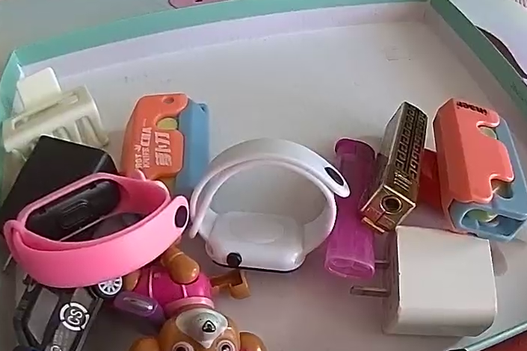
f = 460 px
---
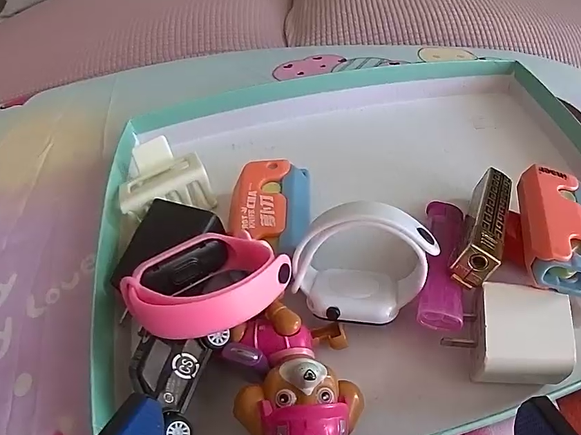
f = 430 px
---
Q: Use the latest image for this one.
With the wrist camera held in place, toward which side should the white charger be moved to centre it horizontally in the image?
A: Left
